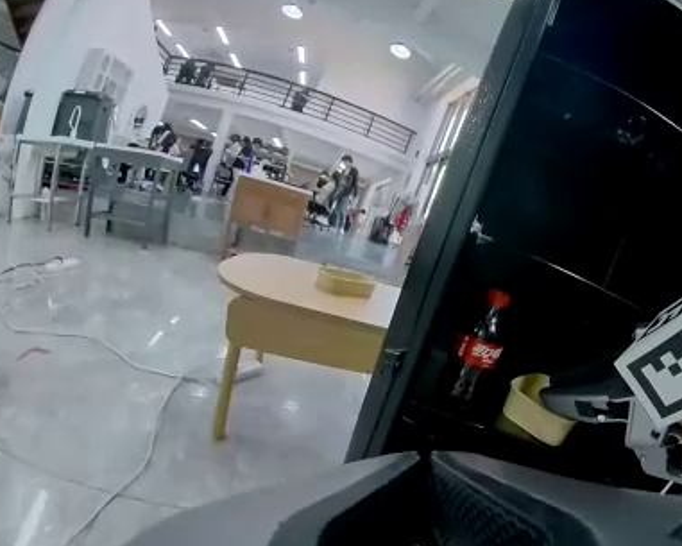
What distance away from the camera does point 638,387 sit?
0.102m

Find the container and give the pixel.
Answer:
[536,407]

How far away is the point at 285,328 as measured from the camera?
0.579m

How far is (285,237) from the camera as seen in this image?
2.302 m

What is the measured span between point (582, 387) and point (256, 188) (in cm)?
230.8

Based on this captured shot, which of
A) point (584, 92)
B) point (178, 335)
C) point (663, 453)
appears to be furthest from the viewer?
point (178, 335)

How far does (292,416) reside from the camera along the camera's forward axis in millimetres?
829

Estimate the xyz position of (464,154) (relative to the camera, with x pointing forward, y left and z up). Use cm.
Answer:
(18.8, -8.8, 9.4)

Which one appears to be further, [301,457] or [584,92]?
[301,457]

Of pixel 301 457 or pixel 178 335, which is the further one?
pixel 178 335

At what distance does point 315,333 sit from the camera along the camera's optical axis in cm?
57.7

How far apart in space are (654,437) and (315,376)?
3.582 feet

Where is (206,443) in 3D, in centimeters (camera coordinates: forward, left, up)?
(65.2, 39.1, -43.2)

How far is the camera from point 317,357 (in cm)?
58.6

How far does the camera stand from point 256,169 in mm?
2372

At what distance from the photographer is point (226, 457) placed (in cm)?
62.1

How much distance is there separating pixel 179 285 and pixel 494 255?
6.028 ft

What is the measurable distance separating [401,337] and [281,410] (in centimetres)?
78.7

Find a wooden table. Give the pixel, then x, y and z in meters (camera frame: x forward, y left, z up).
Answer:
(305, 301), at (0.601, 0.078, -0.061)
